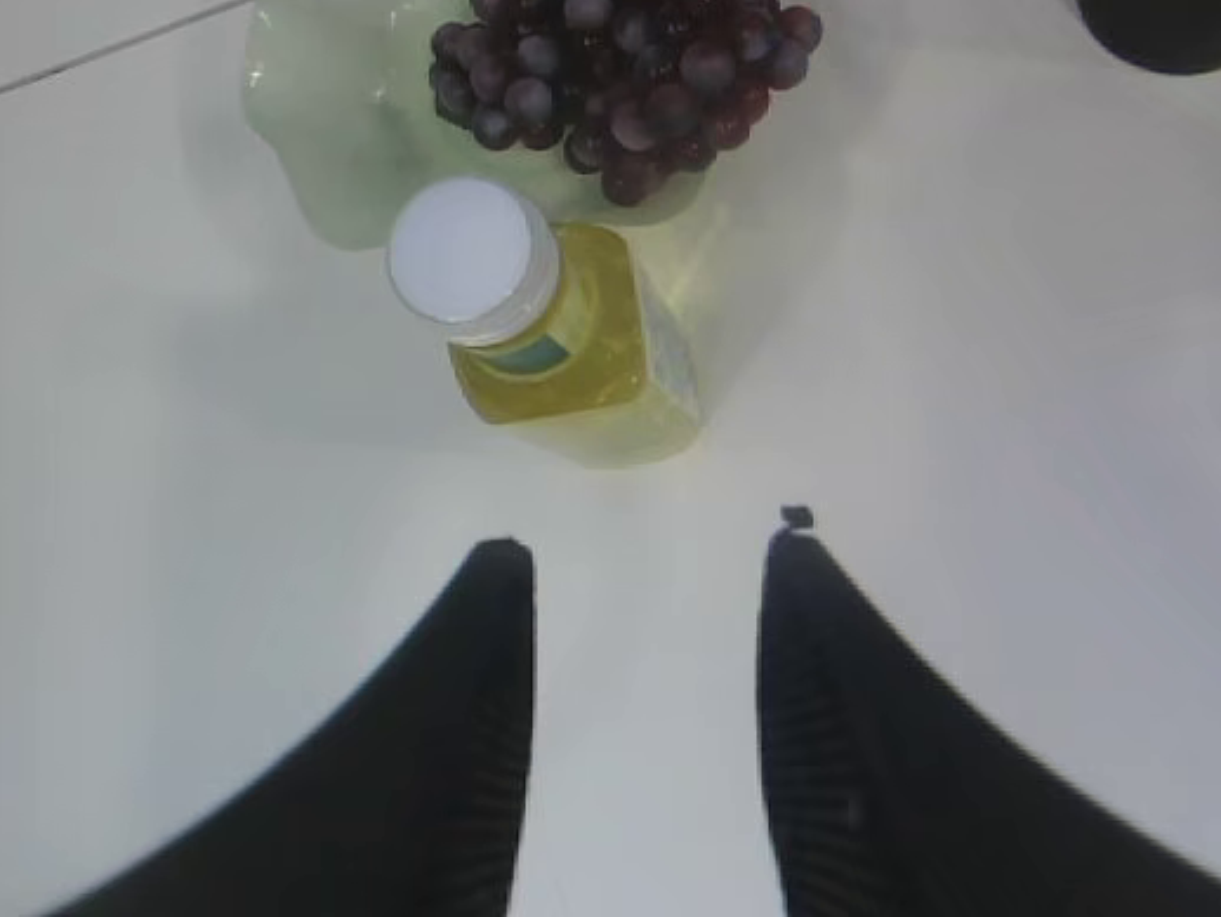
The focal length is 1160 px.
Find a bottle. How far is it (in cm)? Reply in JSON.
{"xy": [566, 352], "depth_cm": 32.9}
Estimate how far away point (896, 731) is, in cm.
8.2
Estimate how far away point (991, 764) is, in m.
0.078
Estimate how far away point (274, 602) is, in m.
0.487
